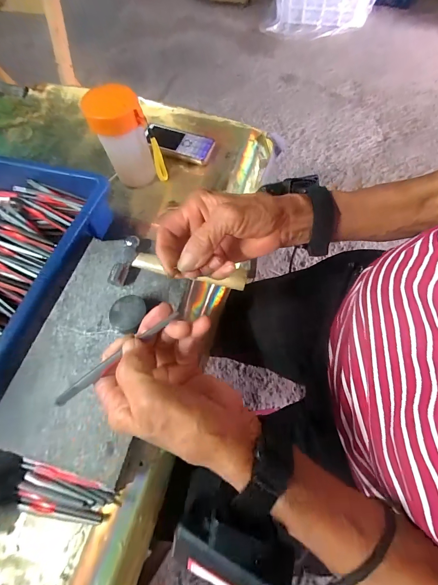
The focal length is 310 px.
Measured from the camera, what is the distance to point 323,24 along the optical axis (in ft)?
5.295

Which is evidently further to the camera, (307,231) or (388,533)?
(307,231)

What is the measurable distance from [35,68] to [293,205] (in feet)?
5.415

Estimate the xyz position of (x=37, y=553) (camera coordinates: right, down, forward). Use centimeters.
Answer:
(-16.2, 23.3, 31.2)

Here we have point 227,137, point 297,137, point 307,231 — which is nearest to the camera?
point 307,231

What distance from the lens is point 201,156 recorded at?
19.59 inches

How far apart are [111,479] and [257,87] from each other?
1608mm

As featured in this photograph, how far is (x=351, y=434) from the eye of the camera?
0.287 meters

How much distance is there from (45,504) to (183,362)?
0.705 feet

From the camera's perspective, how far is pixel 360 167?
1182 millimetres

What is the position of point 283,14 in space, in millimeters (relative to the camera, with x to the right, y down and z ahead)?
(371, -1587, 1588)

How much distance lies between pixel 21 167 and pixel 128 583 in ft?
1.615

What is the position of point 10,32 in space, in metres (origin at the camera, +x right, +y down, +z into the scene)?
(-0.808, -1.020, 1.179)

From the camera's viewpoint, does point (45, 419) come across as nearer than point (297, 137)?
Yes

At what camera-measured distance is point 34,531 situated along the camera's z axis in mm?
318

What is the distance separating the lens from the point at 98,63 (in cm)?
135.2

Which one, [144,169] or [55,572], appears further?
[144,169]

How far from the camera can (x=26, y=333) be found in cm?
34.6

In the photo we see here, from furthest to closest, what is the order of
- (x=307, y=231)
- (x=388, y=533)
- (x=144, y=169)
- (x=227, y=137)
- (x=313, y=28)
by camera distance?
(x=313, y=28) > (x=227, y=137) > (x=144, y=169) > (x=307, y=231) > (x=388, y=533)

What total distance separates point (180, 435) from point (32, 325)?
249 mm

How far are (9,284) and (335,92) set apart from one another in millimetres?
1666

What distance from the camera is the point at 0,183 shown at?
18.52 inches

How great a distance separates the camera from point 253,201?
24.1cm
